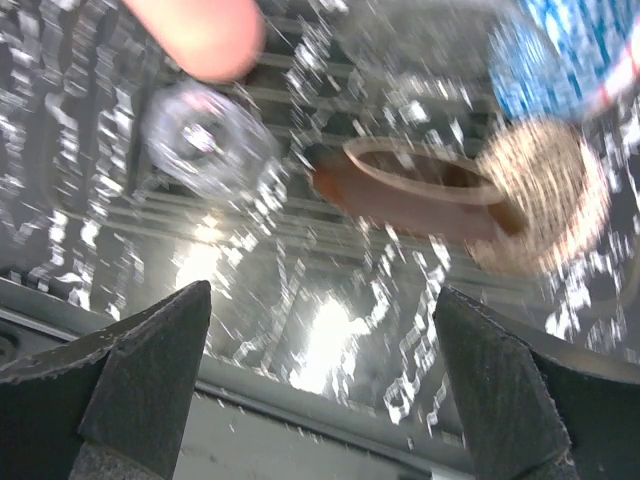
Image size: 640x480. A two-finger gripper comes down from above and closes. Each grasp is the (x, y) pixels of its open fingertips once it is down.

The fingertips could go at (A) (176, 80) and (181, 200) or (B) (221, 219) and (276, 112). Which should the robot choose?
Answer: A

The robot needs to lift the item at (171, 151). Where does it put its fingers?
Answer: [[186, 200], [239, 92]]

